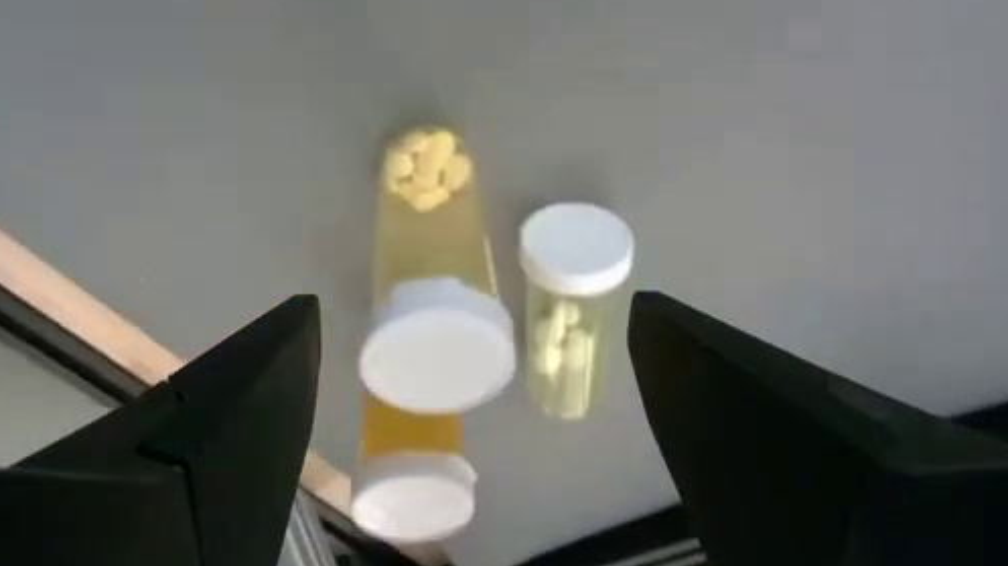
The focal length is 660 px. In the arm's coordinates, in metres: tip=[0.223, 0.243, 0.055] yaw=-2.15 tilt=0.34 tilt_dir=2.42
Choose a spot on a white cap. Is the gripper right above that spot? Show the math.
White cap: at (439, 356)
Going straight down, the gripper lands at: (489, 332)
Offset right in the picture ≈ -0.008 m
Offset up in the picture ≈ -0.002 m
Picture right, in the arm's axes = (cos(yaw), sin(yaw)) = (cos(-2.15), sin(-2.15)) = (-0.547, -0.837)
Picture up, in the arm's axes = (-sin(yaw), cos(yaw)) = (0.837, -0.547)
Move = offset right × picture right + offset up × picture up = -0.008 × (-0.547, -0.837) + (-0.002) × (0.837, -0.547) = (0.003, 0.008) m
New position = tip + move = (0.223, 0.243) + (0.003, 0.008) = (0.226, 0.251) m
Length of the move = √(0.003² + 0.008²) = 0.009 m
Lined up (within 0.02 m)? 0.009 < 0.02, so yes
